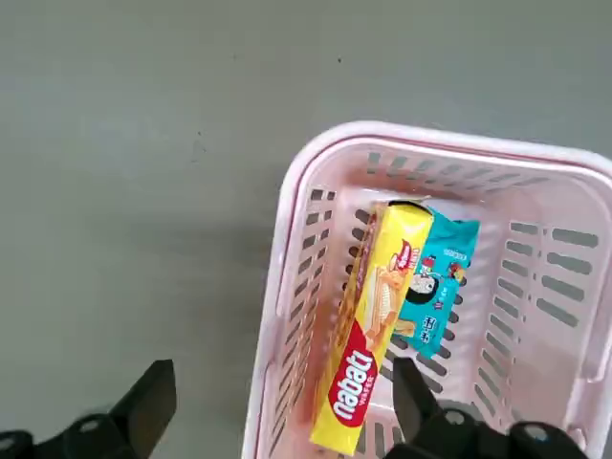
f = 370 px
- Please provide the x, y, z coordinates, in millimeters, of the yellow packet in a frame centered at the closed fingertips of the gripper and aligned with the camera (x right, y down, z forward).
= (72, -57, 104)
- Assuming camera axes x right, y down, z forward, what's the position vector of the teal snack with respect to the gripper fingertips, in millimeters?
= (125, -25, 161)
- Compute the offset of the red logo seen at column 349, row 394 from the fingertips (where they meet when closed) in the camera frame, x right, y down, z forward, in millimeters.
= (40, 68, 121)
